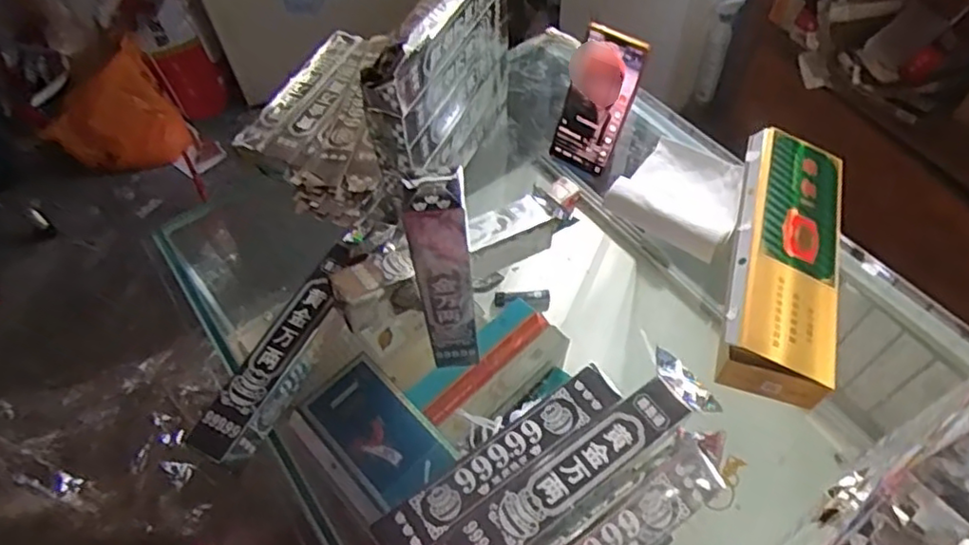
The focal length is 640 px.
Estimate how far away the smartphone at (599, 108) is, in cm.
68.9
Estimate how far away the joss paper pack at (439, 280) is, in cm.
51.8
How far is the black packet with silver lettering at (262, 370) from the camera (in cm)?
59.4
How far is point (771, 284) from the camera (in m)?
0.582
